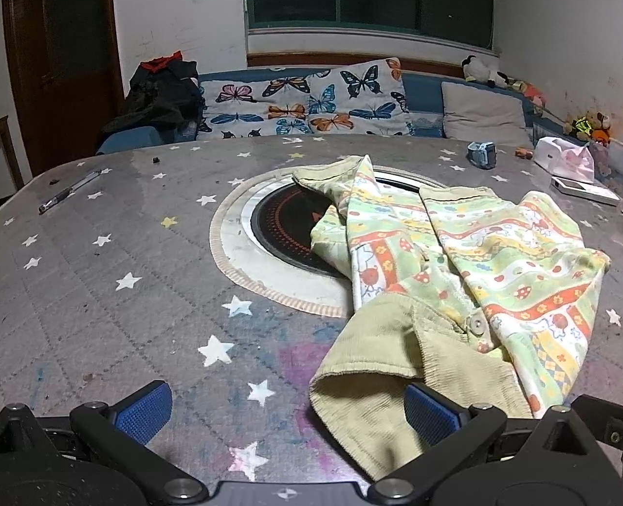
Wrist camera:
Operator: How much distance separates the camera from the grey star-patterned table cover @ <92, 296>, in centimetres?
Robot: 26.6
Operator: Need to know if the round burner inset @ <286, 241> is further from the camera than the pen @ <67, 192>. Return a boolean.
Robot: false
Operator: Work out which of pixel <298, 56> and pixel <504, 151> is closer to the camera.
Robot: pixel <504, 151>
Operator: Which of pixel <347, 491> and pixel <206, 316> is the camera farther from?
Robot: pixel <206, 316>
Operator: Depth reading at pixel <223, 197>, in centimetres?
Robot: 42.3
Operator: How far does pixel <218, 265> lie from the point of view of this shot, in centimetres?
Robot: 30.3
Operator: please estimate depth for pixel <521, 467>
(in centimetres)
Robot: 5.6
